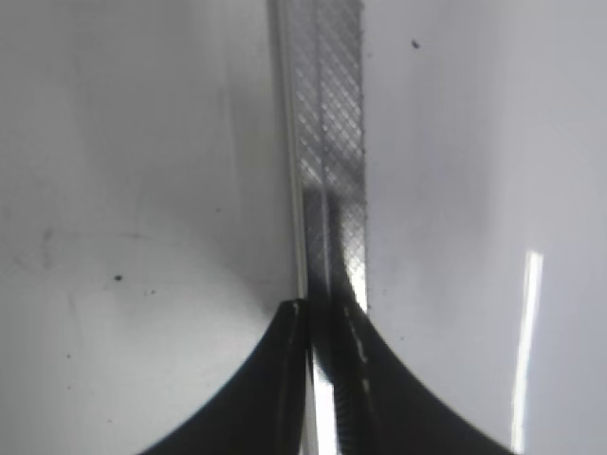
- Camera-to-spot at pixel (536, 190) range? Roughly is fine.
- Looks like 5 inches.
- So how far is the spot at pixel (536, 190) from the spot at pixel (450, 142)? Roughly is fine.
- Approximately 1 inch.
- distance camera the spot at pixel (218, 45)
Roughly is fine.
- 4 inches or so.
- Which one's nearer, the spot at pixel (390, 158) or the spot at pixel (300, 393)?
- The spot at pixel (300, 393) is the nearer one.
- From the spot at pixel (323, 375), how far is the spot at pixel (218, 45)? Roughly is fine.
- 3 inches or so.
- If I'm looking through this camera, how far away is the spot at pixel (517, 99)? Roughly is fine.
- Depth: 5 inches.
- Give the depth of the spot at pixel (450, 142) relative to the camera. Roughly is fine.
- Maybe 5 inches.
- What distance separates the spot at pixel (323, 375) from the camera? Roughly is fine.
- Somewhere near 5 inches.
